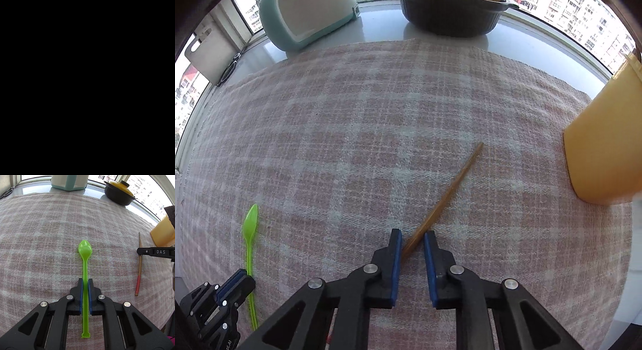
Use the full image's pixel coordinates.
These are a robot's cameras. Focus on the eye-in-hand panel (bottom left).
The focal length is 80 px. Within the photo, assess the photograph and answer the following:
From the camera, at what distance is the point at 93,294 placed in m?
0.083

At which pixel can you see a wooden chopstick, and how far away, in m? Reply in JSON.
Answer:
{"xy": [140, 264], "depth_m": 0.182}

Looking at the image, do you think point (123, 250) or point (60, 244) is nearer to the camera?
point (60, 244)

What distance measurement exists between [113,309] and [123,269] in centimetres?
11.4

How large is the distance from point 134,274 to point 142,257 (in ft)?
0.234

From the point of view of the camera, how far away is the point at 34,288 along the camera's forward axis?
101mm

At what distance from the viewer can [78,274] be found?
0.426 feet

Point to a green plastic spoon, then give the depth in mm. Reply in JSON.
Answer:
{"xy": [85, 250], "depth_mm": 139}

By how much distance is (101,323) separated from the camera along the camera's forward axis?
0.357 feet

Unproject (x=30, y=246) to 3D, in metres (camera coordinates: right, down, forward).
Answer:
(-0.101, -0.028, 0.121)

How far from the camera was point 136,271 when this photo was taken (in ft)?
0.560

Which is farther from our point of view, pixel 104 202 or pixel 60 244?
pixel 104 202

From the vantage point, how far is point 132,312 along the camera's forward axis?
5.5cm

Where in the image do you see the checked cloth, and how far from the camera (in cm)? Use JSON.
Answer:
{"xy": [36, 245], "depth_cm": 12.5}

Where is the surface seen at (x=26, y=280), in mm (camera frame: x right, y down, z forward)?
(-92, 29, 100)

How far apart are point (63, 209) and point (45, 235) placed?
97 millimetres

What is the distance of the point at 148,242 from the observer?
246mm

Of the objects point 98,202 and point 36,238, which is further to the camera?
point 98,202

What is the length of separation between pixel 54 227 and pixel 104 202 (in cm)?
22.8

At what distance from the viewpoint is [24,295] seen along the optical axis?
0.298 feet

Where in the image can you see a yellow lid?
(119, 185)
